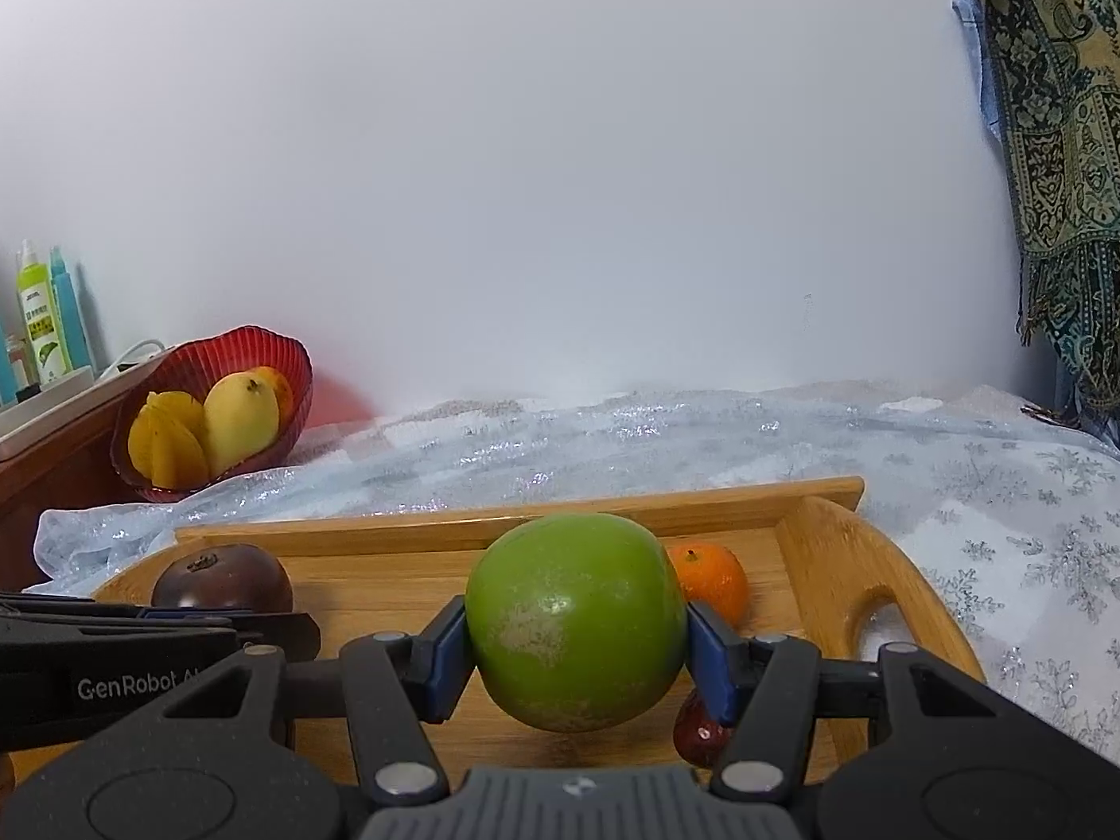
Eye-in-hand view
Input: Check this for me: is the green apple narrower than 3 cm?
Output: No
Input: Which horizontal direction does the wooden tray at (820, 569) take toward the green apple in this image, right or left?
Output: Left
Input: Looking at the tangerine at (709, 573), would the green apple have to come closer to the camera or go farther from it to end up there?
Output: Farther
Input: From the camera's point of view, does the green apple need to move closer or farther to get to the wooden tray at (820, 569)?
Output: Farther
